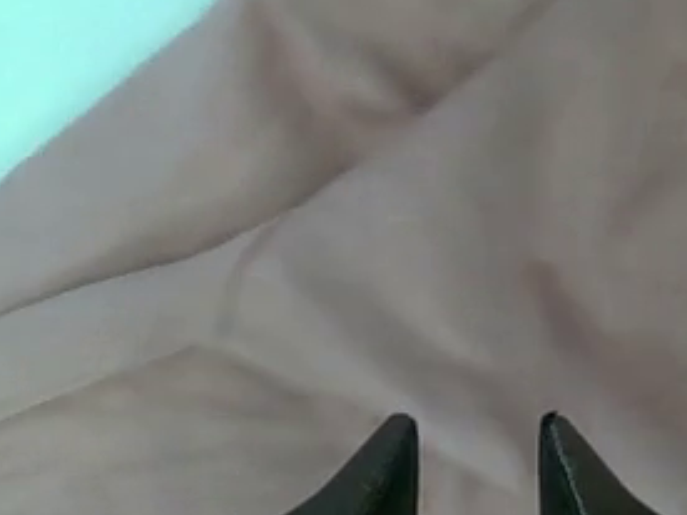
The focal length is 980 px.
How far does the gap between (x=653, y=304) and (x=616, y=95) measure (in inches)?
2.08

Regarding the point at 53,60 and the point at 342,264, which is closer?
the point at 342,264

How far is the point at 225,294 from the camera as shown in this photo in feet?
0.900

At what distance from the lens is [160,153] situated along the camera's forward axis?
1.001 feet

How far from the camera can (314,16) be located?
27.1 cm

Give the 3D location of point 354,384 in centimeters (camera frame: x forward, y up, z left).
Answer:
(25.7, -3.3, -0.4)

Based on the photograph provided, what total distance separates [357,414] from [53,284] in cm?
11.0

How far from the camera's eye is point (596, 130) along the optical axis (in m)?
0.239

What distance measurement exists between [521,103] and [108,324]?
5.53 inches

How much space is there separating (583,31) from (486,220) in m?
0.053

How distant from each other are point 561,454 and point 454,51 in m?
0.155

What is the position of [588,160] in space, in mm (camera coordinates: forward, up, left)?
(239, 25, -62)

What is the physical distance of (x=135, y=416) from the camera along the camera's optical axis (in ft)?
0.986

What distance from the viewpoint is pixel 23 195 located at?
0.323 metres

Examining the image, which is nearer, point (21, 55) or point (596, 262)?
point (596, 262)

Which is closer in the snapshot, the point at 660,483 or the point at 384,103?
the point at 660,483

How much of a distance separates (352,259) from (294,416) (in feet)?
0.170

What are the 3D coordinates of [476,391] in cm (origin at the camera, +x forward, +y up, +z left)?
(24.4, -3.4, -3.4)

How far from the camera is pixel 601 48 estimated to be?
238mm

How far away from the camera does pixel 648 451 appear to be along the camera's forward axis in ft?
0.768

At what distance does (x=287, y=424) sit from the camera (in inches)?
10.91

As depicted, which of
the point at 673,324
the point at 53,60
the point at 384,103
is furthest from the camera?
the point at 53,60

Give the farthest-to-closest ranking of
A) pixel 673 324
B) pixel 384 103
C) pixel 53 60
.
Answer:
pixel 53 60
pixel 384 103
pixel 673 324
